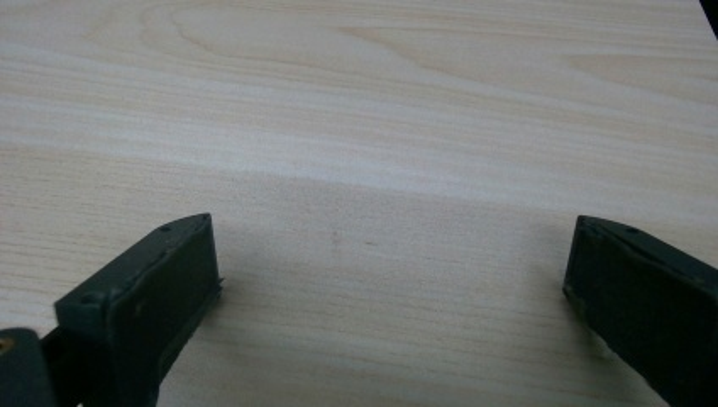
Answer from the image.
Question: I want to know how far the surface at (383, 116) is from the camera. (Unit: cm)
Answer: 14.6 cm

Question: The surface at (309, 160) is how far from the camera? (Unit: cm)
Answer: 13.7 cm

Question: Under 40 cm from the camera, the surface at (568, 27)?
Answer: yes

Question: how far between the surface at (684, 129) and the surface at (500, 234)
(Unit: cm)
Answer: 9.4 cm

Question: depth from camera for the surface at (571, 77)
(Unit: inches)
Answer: 6.2 in

